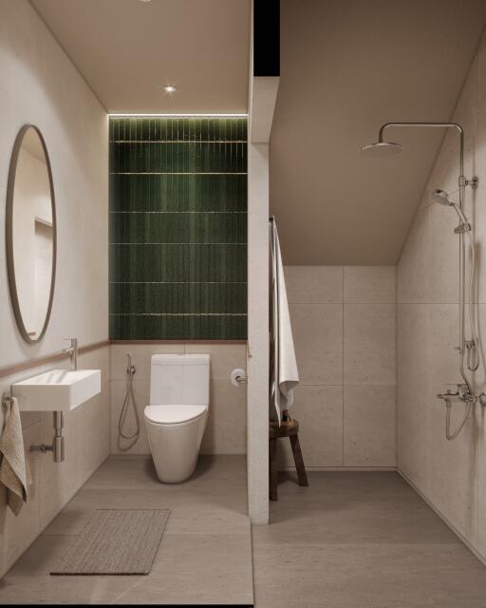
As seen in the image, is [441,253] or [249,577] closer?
[249,577]

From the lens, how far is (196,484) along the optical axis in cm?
366

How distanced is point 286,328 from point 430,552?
4.41 ft

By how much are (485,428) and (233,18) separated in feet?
7.68

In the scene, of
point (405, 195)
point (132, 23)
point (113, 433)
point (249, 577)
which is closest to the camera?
point (249, 577)

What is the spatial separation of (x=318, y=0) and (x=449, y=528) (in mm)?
2780

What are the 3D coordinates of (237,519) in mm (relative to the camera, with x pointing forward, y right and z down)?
(3064, -28, 1164)

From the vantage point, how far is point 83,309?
3604 mm

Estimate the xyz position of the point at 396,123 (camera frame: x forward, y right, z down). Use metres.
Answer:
(2.96, 0.80, -0.95)

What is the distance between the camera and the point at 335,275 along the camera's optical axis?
160 inches

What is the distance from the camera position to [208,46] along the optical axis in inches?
125

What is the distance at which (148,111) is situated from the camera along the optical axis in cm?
424

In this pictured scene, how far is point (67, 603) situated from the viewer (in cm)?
218

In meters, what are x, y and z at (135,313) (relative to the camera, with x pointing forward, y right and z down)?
(4.36, -0.83, 0.07)

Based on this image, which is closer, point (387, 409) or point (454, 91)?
point (454, 91)

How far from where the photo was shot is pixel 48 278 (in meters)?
2.90

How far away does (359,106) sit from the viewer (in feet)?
10.1

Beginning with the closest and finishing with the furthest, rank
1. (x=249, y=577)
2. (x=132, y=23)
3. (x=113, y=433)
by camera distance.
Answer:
(x=249, y=577)
(x=132, y=23)
(x=113, y=433)

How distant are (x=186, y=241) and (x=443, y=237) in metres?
1.96

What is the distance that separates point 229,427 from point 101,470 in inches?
39.3

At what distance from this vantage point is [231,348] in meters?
4.36

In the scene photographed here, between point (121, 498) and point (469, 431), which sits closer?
point (469, 431)

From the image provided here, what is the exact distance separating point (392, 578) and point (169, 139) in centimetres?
333
